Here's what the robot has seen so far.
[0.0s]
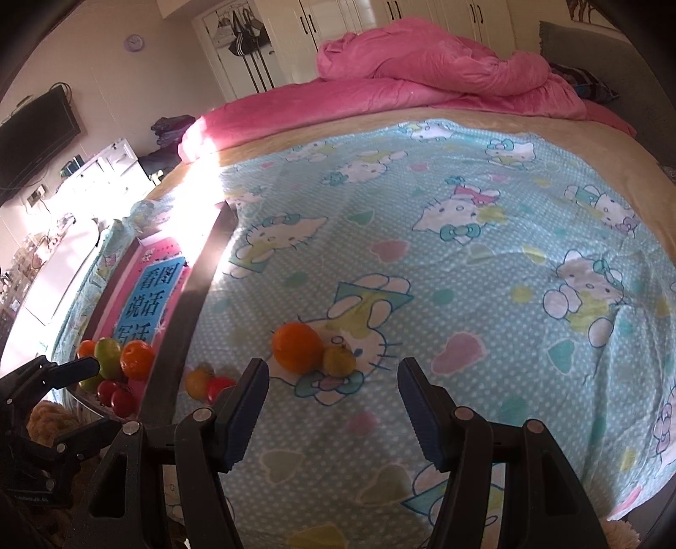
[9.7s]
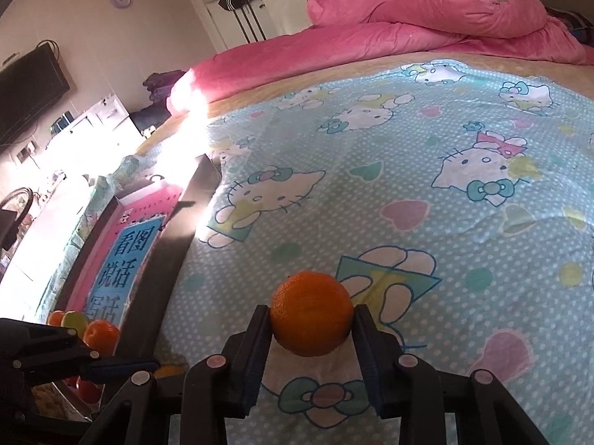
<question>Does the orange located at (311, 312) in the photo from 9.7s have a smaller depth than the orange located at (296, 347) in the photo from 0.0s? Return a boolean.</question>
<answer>True</answer>
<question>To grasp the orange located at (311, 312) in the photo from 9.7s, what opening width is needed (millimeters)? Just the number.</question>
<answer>37</answer>
